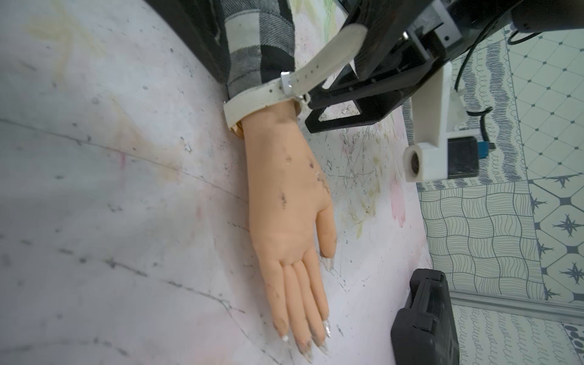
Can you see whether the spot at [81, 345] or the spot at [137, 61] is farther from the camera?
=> The spot at [137, 61]
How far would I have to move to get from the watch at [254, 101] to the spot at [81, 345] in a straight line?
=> Approximately 14.3 cm
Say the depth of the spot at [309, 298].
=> Approximately 16.6 cm
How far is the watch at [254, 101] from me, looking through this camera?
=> Approximately 13.5 cm
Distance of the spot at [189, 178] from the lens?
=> Approximately 13.4 cm
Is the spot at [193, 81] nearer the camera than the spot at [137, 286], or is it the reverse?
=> The spot at [137, 286]
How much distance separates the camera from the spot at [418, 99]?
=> Approximately 18.6 cm
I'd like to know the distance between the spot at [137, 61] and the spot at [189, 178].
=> Approximately 7.0 cm
